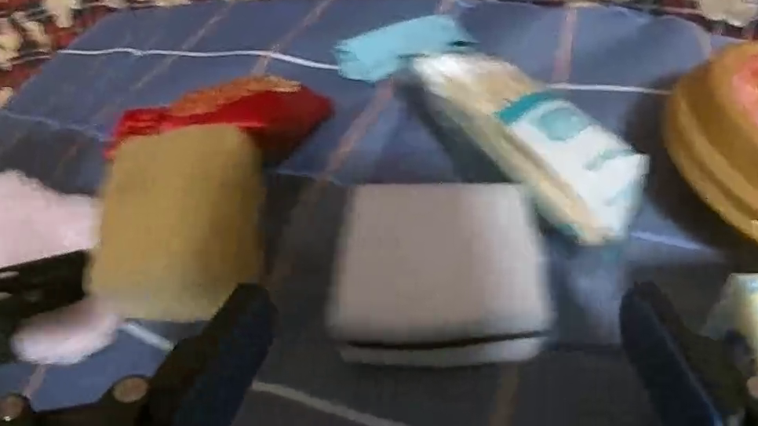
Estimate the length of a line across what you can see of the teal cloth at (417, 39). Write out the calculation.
Physical size ≈ 7.5 cm
Edge pixels: (338, 68), (460, 24)
Apparent size = √((460 - 338)² + (68 - 24)²) = 130 px
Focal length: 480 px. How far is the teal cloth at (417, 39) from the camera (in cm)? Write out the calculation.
Depth = focal length · physical size / apparent size = 480 · 7.5 / 130 = 27.7 cm
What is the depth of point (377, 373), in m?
0.141
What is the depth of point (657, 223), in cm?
17.7
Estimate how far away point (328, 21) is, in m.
0.317
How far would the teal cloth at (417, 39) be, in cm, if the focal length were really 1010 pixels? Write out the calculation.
Depth = focal length · physical size / apparent size = 1010 · 7.5 / 130 = 58.3 cm
